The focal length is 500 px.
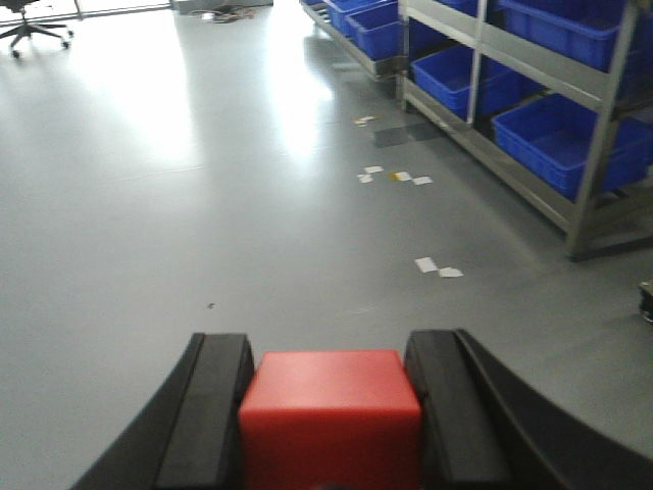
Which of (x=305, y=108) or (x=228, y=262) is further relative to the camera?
(x=305, y=108)

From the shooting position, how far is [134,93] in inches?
118.00

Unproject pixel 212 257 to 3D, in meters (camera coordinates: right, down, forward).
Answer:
(-0.388, 0.098, 1.704)

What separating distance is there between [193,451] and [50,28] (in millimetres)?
4788

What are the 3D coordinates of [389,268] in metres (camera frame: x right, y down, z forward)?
(0.199, 0.129, 1.622)

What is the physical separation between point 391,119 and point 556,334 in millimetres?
1463

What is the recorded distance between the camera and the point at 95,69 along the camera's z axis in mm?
3390

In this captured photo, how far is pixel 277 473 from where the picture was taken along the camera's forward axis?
0.325 ft

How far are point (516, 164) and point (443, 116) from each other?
21.44 inches

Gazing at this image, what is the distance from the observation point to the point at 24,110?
111.75 inches

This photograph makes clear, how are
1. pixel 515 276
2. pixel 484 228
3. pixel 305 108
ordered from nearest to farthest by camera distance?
1. pixel 515 276
2. pixel 484 228
3. pixel 305 108

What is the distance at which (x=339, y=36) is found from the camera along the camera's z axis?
305.2cm

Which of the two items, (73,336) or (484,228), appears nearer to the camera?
(73,336)

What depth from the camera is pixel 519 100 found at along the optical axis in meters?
2.174

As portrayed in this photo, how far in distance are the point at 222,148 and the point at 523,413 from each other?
2382 mm

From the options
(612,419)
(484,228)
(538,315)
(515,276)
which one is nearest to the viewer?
(612,419)

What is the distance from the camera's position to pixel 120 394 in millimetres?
1277

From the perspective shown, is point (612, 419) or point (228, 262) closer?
point (612, 419)

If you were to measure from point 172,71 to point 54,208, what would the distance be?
5.270 ft

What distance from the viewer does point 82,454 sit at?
3.770 ft

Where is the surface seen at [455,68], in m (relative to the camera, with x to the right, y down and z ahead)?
(0.597, -0.748, 2.364)

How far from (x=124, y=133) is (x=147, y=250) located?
1049 millimetres

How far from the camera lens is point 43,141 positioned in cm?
250.8
